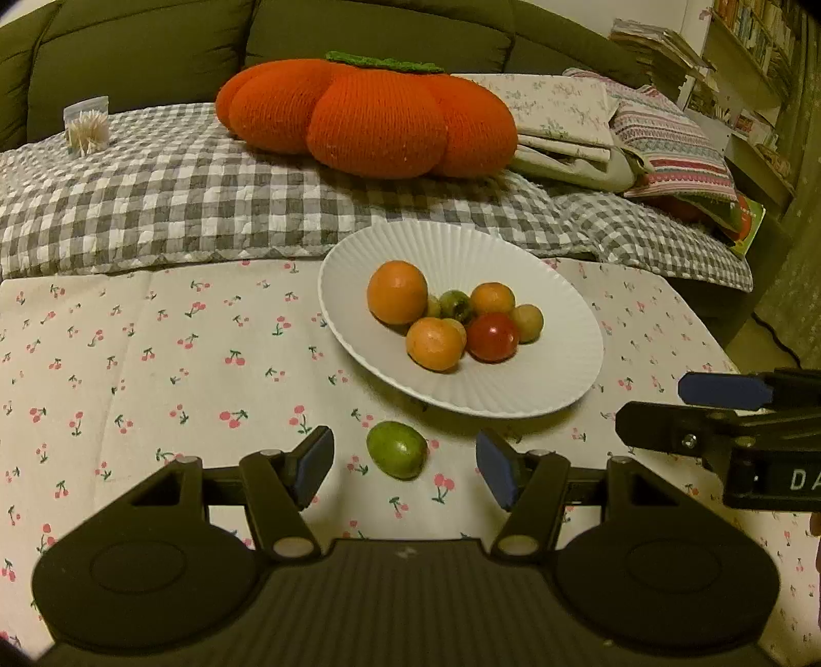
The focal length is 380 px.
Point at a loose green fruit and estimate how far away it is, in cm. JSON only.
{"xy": [396, 449], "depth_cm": 18.6}
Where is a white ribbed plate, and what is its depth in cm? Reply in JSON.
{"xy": [539, 380], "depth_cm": 23.8}
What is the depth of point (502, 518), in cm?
18.9
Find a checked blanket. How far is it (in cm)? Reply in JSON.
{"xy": [154, 206], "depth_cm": 26.9}
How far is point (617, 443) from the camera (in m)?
0.237
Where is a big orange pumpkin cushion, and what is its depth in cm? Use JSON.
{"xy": [367, 116], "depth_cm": 28.1}
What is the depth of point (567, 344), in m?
0.267
